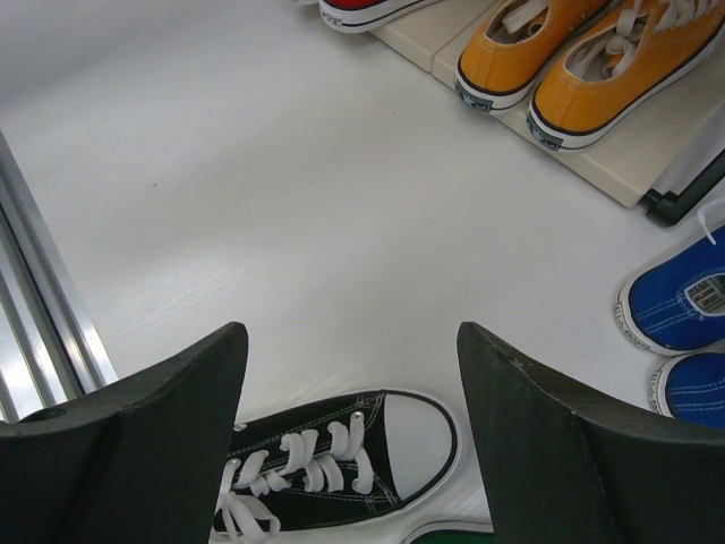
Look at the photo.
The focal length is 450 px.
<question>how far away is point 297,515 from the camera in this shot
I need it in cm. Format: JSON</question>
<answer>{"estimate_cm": 27.3}</answer>
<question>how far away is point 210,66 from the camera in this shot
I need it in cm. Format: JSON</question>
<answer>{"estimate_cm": 46.9}</answer>
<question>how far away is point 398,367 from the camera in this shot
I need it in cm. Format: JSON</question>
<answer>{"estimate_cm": 35.1}</answer>
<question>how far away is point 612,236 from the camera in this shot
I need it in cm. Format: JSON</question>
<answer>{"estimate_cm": 37.9}</answer>
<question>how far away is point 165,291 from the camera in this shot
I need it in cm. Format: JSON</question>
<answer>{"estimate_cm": 38.3}</answer>
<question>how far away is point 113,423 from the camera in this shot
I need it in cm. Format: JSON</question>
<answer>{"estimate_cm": 7.2}</answer>
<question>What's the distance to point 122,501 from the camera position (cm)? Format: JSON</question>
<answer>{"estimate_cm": 7.2}</answer>
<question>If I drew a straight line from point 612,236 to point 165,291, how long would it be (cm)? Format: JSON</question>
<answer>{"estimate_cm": 38.9}</answer>
